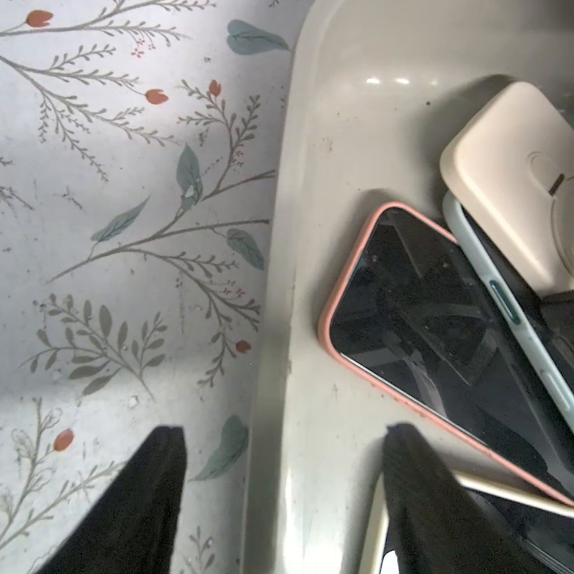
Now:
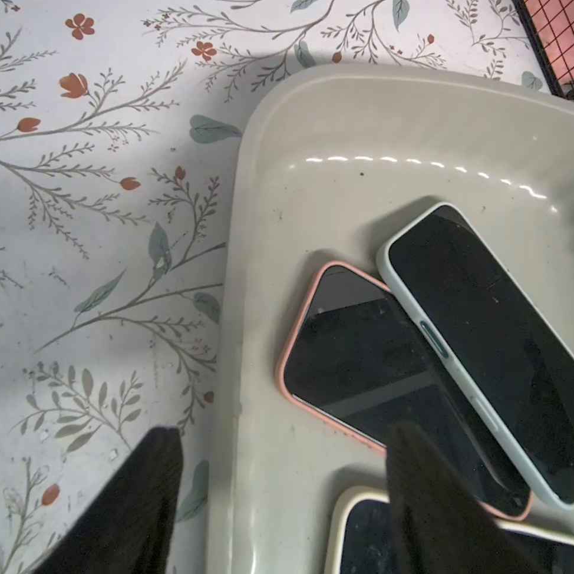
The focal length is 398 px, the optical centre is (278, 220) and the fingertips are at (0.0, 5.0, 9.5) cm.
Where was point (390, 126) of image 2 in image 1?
[468, 40]
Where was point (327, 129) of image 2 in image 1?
[393, 39]
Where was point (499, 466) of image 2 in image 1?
[568, 448]
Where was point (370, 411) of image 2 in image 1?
[424, 378]
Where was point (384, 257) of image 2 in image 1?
[452, 200]
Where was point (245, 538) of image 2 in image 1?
[279, 503]
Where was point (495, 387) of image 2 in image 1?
[573, 362]
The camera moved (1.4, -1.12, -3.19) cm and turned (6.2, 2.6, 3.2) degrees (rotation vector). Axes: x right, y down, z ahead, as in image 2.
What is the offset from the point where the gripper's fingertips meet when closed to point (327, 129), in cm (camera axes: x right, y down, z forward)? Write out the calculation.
Same point in image 1: (393, 39)
Lens distortion: small, but non-square pixels can throw off triangulation
Depth ≈ 23.1 cm
Right of the camera ≈ 2.9 cm
Down from the camera ≈ -5.0 cm
From the fingertips = (right, down, depth) - fingertips = (2.9, -5.0, 23.1) - (0.0, 5.0, 9.5) = (2.9, -10.0, 13.6) cm
Between the fingers? no
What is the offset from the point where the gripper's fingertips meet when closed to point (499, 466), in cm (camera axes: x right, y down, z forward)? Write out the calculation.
Same point in image 1: (568, 448)
Lens distortion: small
Without the rotation = (568, 448) rotated by (-6.2, -2.6, -3.2) degrees = (573, 483)
Shift in x = 573 - 499 = 74 px
Pixels from centre = 573 - 278 = 295 px
Depth = (focal length · move right - pixels from centre · move ahead) / shift = (398 · 1.4 - 295 · (-3.19)) / 74 = (557.2 - (-941.05)) / 74 = 1498.25 / 74 = 20.2 cm
Right of the camera ≈ 11.2 cm
Down from the camera ≈ 11.7 cm
From the fingertips = (right, down, depth) - fingertips = (11.2, 11.7, 20.2) - (0.0, 5.0, 9.5) = (11.2, 6.7, 10.7) cm
Between the fingers? no
